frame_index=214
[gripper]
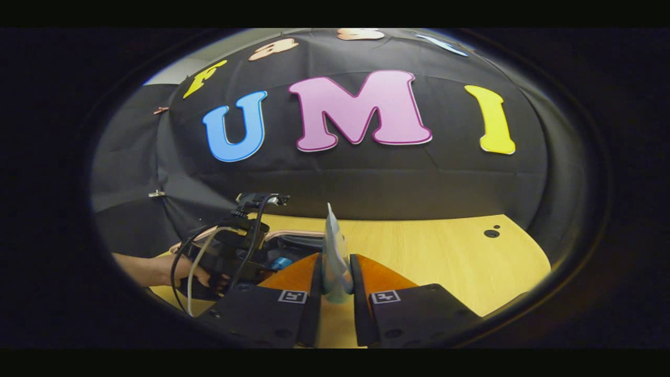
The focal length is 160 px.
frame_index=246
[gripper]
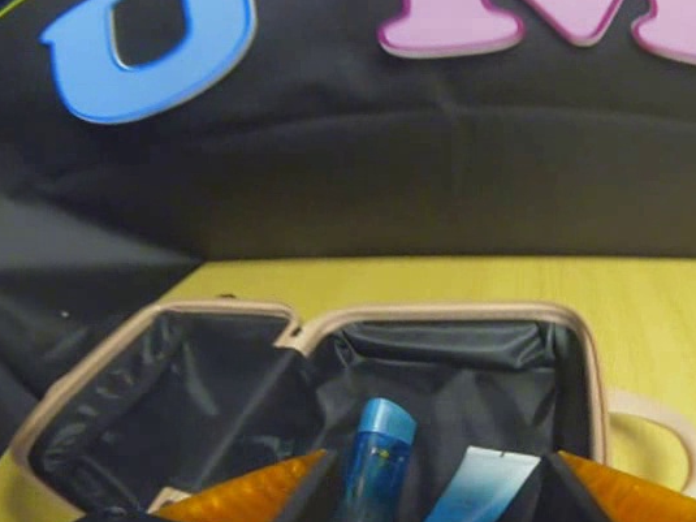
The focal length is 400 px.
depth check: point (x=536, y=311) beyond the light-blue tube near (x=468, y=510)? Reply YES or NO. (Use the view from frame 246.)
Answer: YES
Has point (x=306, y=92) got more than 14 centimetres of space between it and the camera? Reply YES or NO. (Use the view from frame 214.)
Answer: YES
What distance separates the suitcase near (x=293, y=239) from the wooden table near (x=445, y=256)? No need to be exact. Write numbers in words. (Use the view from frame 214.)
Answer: Forty centimetres
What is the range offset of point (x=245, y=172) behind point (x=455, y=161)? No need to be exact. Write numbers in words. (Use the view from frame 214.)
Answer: Twenty centimetres
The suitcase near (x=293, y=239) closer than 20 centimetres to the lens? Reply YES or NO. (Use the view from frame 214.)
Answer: NO
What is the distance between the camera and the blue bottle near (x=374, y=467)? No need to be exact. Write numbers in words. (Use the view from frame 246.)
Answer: Twenty-two centimetres
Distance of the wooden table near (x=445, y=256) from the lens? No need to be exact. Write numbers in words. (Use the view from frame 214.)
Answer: Twenty-eight centimetres
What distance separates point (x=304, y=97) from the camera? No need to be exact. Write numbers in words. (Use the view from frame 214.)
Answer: Thirty-five centimetres
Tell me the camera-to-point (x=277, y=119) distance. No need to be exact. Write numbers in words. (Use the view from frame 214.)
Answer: Forty-one centimetres
